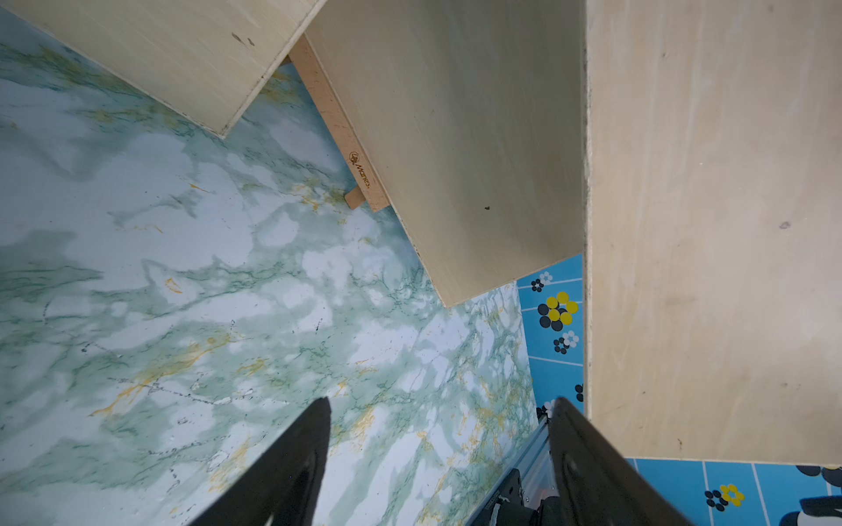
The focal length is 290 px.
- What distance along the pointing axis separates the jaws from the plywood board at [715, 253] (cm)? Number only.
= 6.9
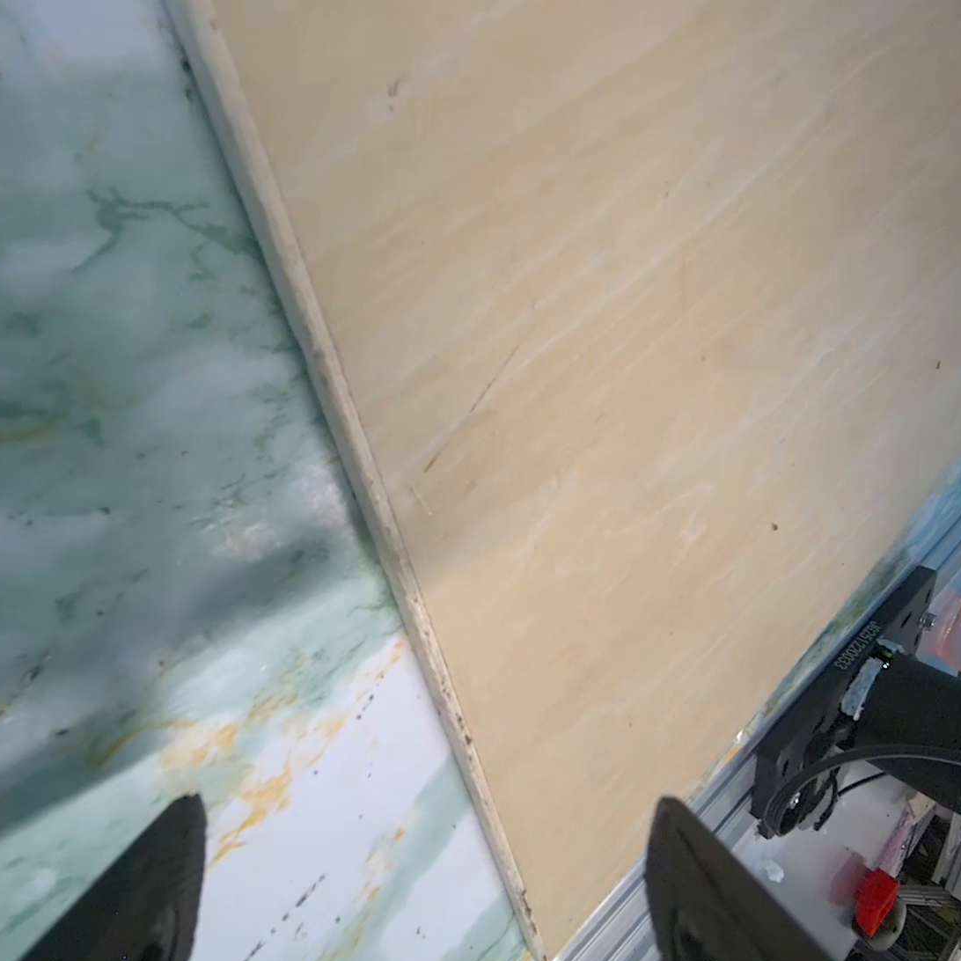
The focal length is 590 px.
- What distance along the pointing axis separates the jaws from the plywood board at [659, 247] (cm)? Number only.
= 8.9
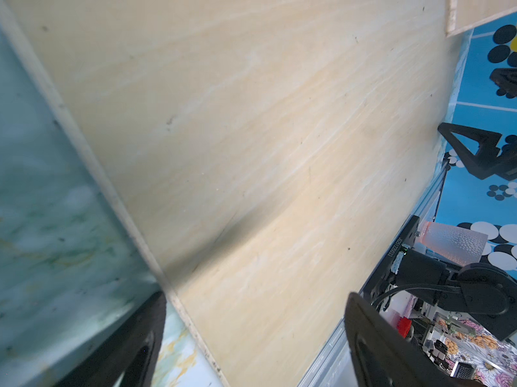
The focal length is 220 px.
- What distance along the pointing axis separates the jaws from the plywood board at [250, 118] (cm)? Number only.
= 3.5
